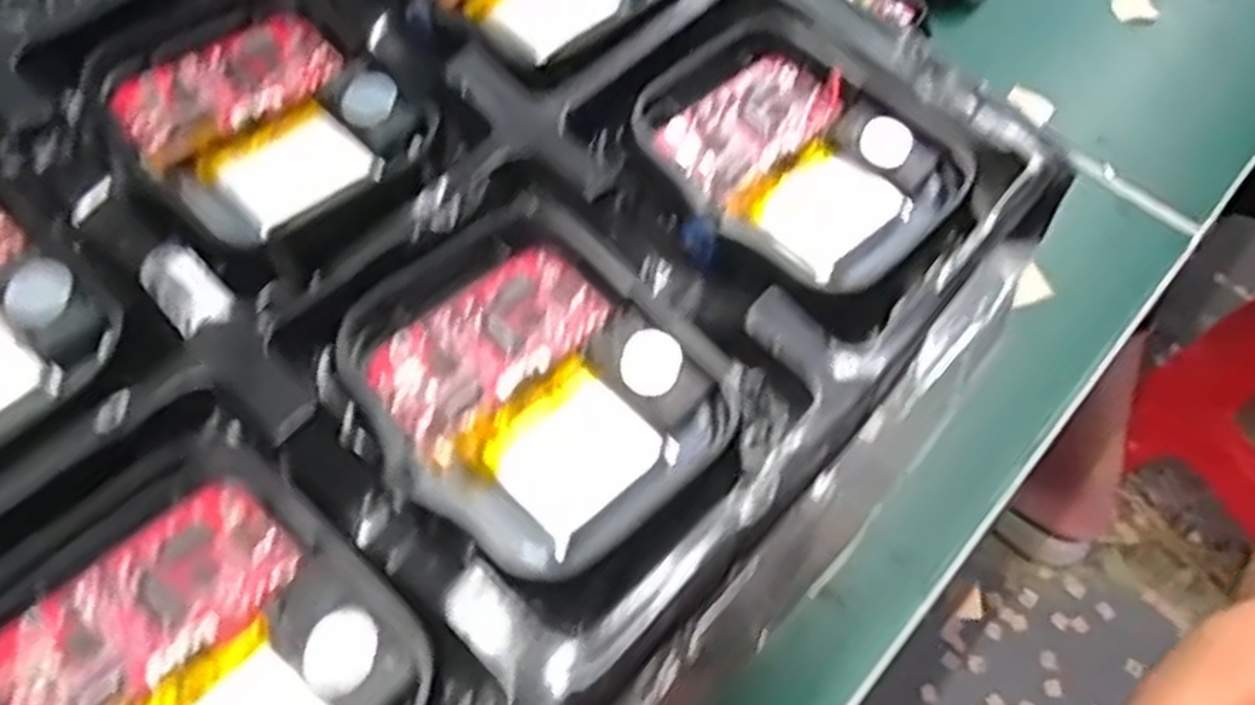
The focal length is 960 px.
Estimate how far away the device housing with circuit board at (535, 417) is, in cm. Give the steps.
Endpoints: (399, 271), (649, 520)
Physical span ≈ 4.3 cm
Span in pixels = √((649 - 399)² + (520 - 271)²) = 353 px
Distance from the camera = focal length · physical span / span in pixels = 960 · 4.3 / 353 = 11.7 cm
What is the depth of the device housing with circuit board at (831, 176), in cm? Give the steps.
Endpoints: (693, 51), (910, 254)
Physical span ≈ 4.2 cm
Span in pixels = √((910 - 693)² + (254 - 51)²) = 297 px
Distance from the camera = focal length · physical span / span in pixels = 960 · 4.2 / 297 = 13.6 cm
